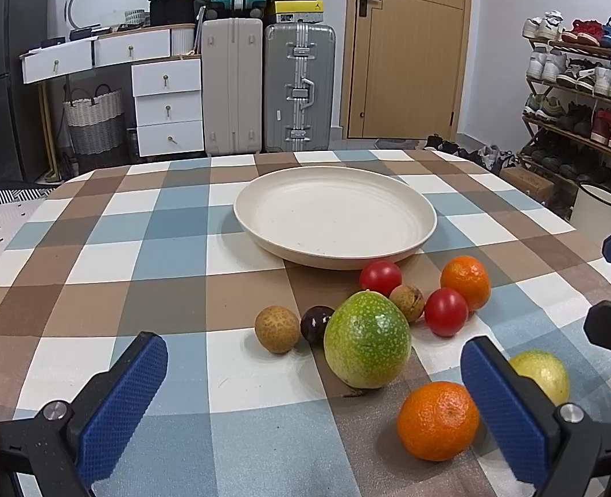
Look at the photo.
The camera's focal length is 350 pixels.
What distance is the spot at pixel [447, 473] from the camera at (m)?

0.16

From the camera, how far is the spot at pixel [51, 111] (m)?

1.67

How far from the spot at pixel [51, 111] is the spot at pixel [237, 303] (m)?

2.25

